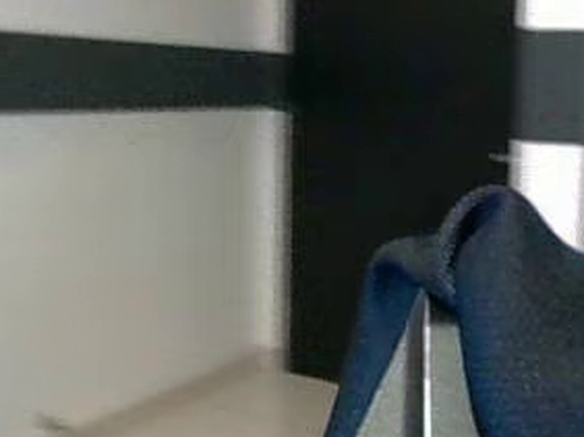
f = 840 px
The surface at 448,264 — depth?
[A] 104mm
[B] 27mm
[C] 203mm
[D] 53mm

[A]

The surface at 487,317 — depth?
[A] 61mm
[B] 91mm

[B]

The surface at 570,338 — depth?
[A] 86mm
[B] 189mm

[A]

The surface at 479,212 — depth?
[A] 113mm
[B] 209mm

[A]

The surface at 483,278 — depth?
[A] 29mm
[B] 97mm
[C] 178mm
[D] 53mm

[B]

